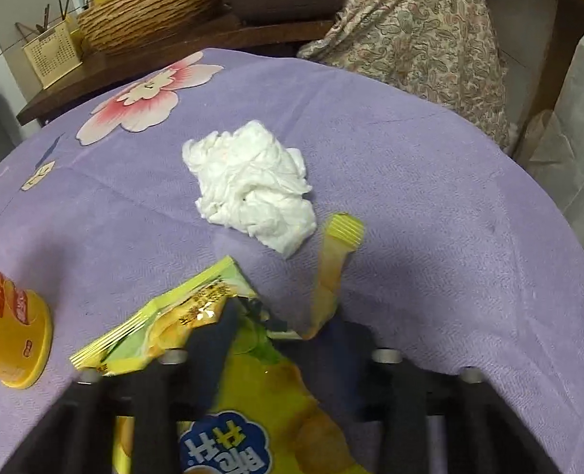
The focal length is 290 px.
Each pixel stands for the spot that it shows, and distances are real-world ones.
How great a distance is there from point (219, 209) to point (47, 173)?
0.200m

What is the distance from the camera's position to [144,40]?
1.479 feet

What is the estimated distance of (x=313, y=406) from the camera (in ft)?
0.335

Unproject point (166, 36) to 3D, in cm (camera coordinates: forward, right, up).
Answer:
(46.3, -25.9, 41.8)

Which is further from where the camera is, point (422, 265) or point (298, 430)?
point (422, 265)

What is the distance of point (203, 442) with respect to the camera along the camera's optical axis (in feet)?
0.305

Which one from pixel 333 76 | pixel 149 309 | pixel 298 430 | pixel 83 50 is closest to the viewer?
pixel 298 430

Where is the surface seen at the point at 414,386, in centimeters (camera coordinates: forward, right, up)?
(6.5, 3.3, -4.0)

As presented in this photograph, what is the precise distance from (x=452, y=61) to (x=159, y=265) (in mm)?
636

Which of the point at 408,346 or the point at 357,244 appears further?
the point at 357,244

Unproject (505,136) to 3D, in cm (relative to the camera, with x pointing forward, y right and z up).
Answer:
(63.7, 61.6, 28.1)

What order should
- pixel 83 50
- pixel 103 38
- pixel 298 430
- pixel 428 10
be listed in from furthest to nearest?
1. pixel 83 50
2. pixel 103 38
3. pixel 428 10
4. pixel 298 430

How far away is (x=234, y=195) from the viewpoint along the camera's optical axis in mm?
142

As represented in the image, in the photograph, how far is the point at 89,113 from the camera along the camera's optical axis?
24.3cm

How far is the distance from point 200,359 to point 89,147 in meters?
0.227

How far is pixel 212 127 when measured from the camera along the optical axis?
0.197 meters

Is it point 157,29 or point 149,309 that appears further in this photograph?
point 157,29

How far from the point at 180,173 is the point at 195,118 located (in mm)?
56

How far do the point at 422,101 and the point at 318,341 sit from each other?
0.192 m

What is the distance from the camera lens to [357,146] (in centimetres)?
17.4

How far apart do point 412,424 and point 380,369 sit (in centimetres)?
2.1

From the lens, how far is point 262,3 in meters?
0.384

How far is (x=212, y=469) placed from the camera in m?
0.086
